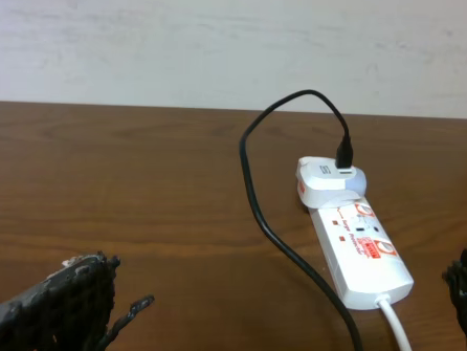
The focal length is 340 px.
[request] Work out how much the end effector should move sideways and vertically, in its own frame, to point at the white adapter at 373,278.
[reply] 8.1 cm right / 13.6 cm down.
